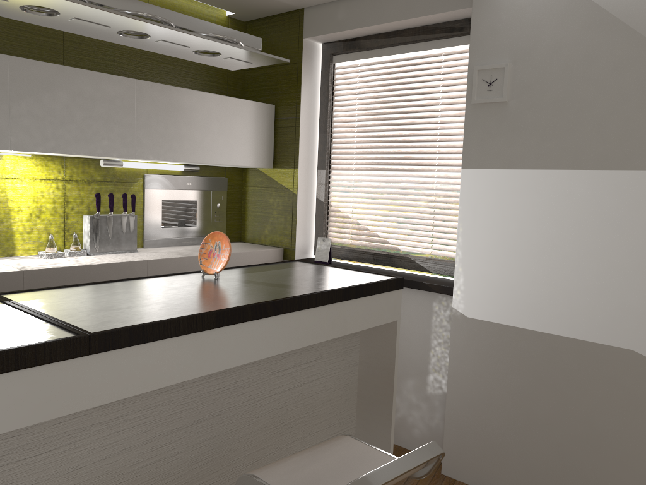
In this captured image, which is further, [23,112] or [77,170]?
[77,170]

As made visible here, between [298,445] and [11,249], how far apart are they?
1.84 m

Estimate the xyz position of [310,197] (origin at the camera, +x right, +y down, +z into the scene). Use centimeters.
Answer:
(-9, -31, 388)

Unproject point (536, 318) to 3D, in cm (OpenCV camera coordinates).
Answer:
(101, 36, 266)

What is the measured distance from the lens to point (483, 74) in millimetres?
2751

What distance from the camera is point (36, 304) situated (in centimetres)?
174

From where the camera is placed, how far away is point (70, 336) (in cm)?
139

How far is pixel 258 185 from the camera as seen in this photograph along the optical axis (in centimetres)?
402

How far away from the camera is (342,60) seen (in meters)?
3.69

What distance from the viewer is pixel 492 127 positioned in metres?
2.75

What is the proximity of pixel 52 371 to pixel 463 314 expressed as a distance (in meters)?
2.08

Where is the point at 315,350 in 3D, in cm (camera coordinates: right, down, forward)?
(-3, 47, 243)

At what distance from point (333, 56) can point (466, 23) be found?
969mm

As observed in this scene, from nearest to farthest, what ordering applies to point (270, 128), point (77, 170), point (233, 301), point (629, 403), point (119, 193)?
point (233, 301) < point (629, 403) < point (77, 170) < point (119, 193) < point (270, 128)

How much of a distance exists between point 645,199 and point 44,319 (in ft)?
7.52

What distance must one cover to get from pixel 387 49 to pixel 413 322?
1673 mm

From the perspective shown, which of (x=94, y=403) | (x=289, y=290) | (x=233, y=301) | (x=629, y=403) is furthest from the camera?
(x=629, y=403)

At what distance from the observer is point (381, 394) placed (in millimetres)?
2609

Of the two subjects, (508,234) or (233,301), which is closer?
(233,301)

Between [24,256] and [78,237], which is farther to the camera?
[78,237]

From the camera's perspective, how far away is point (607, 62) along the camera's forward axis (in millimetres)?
2405

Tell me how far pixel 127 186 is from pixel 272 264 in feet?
4.09

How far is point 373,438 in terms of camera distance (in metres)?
2.65
